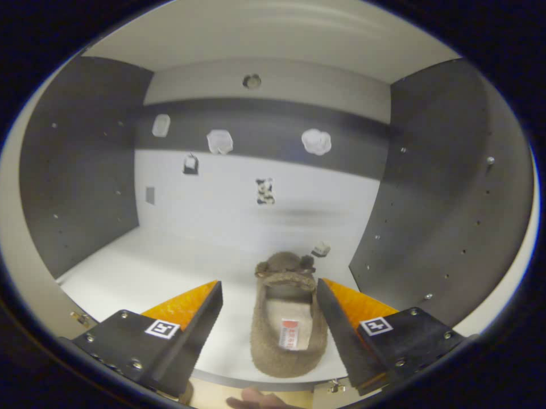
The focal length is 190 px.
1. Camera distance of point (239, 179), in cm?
It's roughly 31.0 centimetres from the lens.
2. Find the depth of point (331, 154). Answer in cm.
About 28.2 centimetres from the camera.
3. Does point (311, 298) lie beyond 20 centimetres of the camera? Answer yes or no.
no
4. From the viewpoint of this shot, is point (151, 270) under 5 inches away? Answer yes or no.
no
